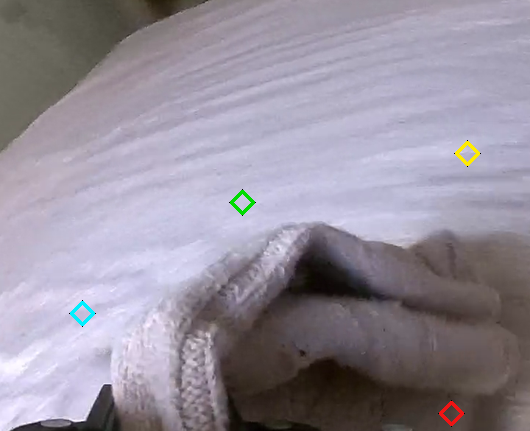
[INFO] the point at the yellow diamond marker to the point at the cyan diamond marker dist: 0.362m.
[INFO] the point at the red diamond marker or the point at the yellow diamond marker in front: The point at the red diamond marker.
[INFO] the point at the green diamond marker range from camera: 0.513m.
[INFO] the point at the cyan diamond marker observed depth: 0.469m.
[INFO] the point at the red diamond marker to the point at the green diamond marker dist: 0.306m.
